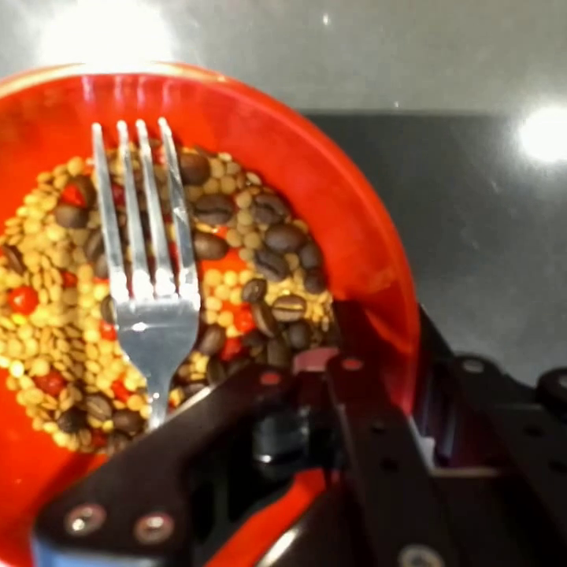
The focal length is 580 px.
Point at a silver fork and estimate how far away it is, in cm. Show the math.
Position in the image: (156, 305)
Edge pixels: (110, 277), (195, 266)
Span in pixels = sqrt((195 - 110)^2 + (277 - 266)^2) = 86 px
Real span ≈ 2.4 cm
Depth = focal length * real span / span in pixels = 580 * 2.4 / 86 = 16.2 cm
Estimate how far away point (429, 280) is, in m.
0.192
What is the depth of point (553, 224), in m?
0.189
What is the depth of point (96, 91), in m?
0.136
